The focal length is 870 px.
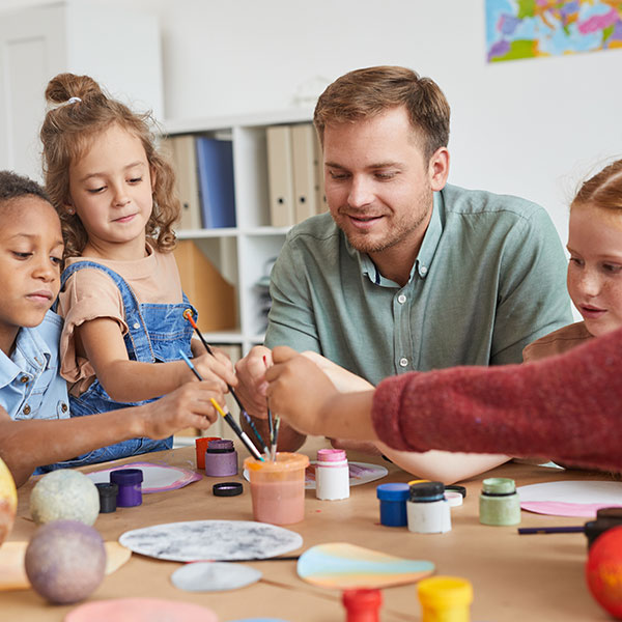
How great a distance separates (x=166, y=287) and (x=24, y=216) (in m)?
0.44

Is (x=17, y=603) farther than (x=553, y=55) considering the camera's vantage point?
No

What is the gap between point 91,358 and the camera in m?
1.65

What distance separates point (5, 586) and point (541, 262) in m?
1.21

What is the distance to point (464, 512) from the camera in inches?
45.1

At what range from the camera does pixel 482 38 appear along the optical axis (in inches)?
124

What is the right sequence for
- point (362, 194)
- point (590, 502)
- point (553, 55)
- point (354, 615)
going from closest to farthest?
point (354, 615) < point (590, 502) < point (362, 194) < point (553, 55)

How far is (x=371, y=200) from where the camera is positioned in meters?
1.79

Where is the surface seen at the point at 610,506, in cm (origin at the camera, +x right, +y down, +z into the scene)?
(39, 26, 114)

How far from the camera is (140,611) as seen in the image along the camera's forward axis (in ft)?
2.70

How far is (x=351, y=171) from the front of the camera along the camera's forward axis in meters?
1.80

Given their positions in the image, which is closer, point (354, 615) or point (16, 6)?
point (354, 615)

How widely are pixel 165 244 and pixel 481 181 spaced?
5.13 ft

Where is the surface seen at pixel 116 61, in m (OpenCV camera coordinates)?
(-0.78, -0.99, 3.46)

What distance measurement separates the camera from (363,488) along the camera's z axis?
130 cm

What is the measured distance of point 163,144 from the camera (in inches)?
130

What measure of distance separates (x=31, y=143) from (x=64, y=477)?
2.61 m

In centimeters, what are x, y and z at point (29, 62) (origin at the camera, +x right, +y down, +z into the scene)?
(-110, -97, 340)

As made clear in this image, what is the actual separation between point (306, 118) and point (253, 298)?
698mm

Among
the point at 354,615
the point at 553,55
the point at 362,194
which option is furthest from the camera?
the point at 553,55

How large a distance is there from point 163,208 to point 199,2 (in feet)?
6.23

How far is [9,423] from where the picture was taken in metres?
1.39

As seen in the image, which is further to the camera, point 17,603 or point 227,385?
point 227,385
